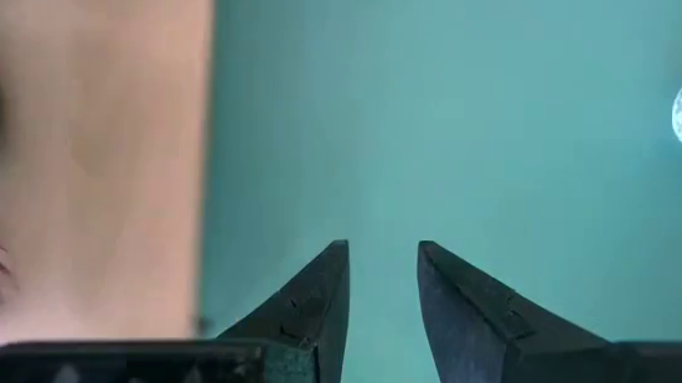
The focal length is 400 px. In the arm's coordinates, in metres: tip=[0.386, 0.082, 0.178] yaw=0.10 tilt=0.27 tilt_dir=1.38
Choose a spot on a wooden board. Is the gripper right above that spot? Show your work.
Wooden board: pixel (89, 29)
Where the gripper would land: (344, 193)
Offset right in the image: about -0.136 m
Offset up in the image: about 0.093 m
Image right, in the arm's axes = (cos(yaw), sin(yaw)) = (cos(0.10), sin(0.10)) = (0.995, 0.100)
Image up, in the arm's axes = (-sin(yaw), cos(yaw)) = (-0.100, 0.995)
Move = offset right * image right + offset up * image up = -0.136 * (0.995, 0.100) + 0.093 * (-0.100, 0.995) = (-0.145, 0.079) m
Target = tip + move = (0.386, 0.082) + (-0.145, 0.079) = (0.241, 0.161) m
Distance to move = sqrt((-0.145)^2 + 0.079^2) = 0.165 m
Lined up (within 0.02 m)? 0.165 >= 0.02, so no
